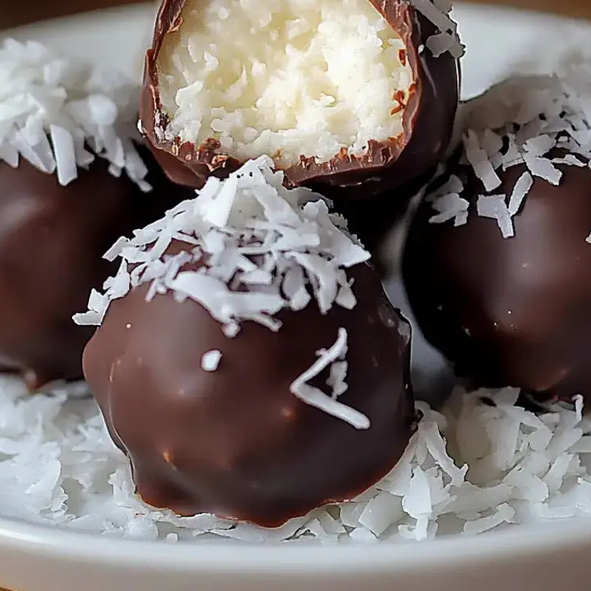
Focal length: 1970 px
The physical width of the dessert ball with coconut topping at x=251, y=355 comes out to 3.5 cm.
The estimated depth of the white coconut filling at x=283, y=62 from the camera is 22.1 cm.
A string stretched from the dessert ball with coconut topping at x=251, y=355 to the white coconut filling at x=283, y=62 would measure 3.6 cm.
